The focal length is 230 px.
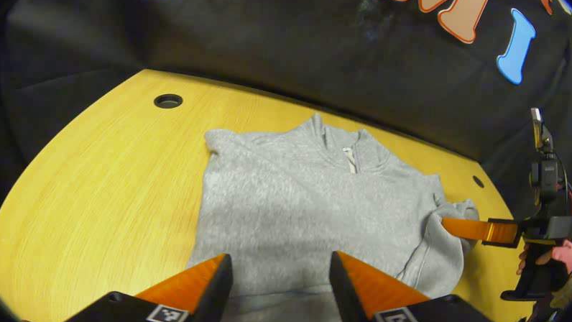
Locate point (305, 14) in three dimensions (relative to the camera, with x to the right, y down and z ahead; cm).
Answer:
(3.4, -30.2, 33.6)

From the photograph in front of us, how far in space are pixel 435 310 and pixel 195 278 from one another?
4.69 inches

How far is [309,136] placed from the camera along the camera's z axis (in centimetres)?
34.3

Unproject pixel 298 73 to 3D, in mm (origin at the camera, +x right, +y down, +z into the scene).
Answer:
(25, -201, 435)

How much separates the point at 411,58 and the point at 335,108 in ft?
0.70

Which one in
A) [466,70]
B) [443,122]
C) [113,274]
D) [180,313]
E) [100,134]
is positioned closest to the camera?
[180,313]

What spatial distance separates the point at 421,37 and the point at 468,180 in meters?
0.45

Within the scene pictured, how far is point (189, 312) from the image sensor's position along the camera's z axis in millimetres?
69

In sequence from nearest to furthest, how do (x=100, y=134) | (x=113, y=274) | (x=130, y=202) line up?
1. (x=113, y=274)
2. (x=130, y=202)
3. (x=100, y=134)

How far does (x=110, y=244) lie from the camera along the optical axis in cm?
15.3

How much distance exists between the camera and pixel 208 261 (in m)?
0.13

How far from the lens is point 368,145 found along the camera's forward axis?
36.9 cm

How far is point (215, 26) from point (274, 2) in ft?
0.41

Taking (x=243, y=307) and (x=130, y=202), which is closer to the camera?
(x=243, y=307)

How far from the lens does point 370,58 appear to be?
0.40m

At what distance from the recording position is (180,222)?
199 millimetres

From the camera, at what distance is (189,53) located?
403mm

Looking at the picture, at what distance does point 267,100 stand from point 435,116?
0.39m

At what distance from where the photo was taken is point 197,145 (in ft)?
0.94

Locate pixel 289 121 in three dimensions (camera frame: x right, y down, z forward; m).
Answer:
(0.006, -0.079, 0.401)

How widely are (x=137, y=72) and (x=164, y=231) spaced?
1.539 ft

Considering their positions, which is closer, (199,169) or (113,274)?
(113,274)
